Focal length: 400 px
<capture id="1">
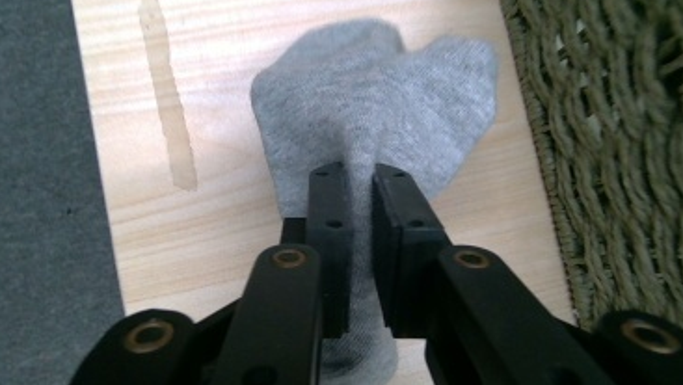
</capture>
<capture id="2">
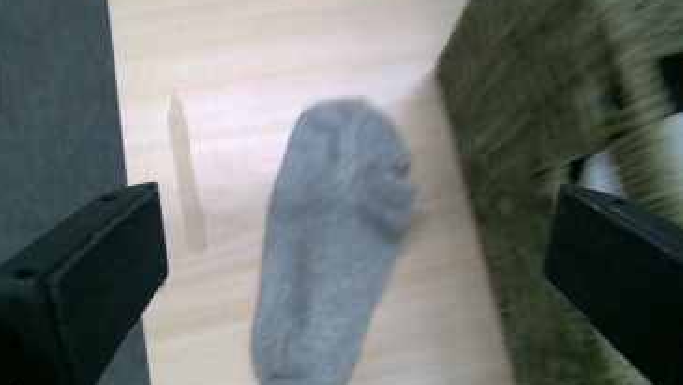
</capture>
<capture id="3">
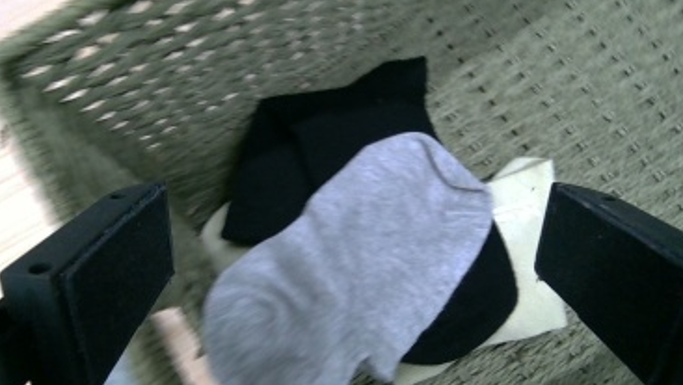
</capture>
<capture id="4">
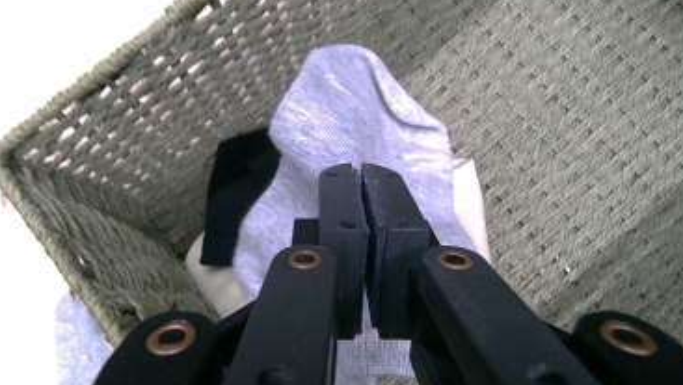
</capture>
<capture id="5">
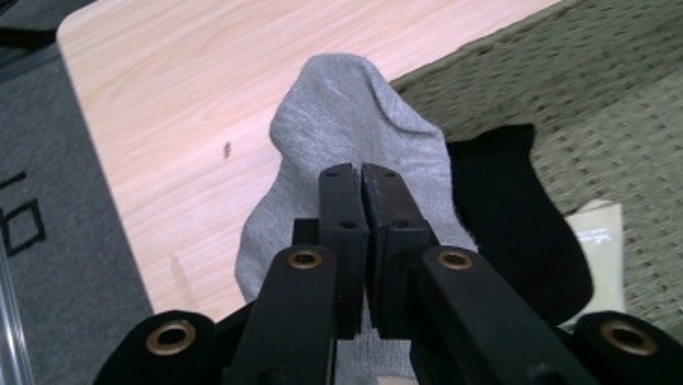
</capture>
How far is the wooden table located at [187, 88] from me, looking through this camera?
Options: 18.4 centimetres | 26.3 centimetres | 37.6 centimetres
37.6 centimetres
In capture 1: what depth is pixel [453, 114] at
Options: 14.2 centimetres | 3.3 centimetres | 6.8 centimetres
14.2 centimetres
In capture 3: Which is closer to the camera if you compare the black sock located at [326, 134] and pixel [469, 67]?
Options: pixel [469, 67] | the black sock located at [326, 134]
the black sock located at [326, 134]
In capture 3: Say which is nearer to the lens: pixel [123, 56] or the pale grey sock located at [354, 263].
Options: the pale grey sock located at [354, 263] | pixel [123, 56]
pixel [123, 56]
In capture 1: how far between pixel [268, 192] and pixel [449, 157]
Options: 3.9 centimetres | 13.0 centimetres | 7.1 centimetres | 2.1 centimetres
7.1 centimetres
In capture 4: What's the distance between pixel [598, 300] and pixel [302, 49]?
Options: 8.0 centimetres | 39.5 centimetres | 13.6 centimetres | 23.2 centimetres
23.2 centimetres
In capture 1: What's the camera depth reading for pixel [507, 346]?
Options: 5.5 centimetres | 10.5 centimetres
5.5 centimetres
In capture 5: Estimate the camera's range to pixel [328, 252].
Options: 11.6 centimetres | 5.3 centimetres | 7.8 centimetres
7.8 centimetres
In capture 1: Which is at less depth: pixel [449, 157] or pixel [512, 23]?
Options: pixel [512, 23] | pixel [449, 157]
pixel [449, 157]
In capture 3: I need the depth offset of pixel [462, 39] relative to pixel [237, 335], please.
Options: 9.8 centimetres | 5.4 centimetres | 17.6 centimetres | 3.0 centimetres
9.8 centimetres
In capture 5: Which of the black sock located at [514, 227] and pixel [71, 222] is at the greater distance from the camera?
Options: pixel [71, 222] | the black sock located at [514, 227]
pixel [71, 222]
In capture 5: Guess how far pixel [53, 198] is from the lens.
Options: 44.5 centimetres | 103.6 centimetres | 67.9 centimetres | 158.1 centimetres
103.6 centimetres
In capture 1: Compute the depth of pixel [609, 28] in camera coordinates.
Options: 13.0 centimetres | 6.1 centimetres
13.0 centimetres
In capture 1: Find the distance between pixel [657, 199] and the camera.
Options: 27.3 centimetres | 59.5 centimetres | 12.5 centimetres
12.5 centimetres
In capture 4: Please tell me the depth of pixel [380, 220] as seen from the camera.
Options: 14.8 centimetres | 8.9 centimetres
8.9 centimetres
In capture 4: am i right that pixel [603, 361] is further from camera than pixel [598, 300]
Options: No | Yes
No
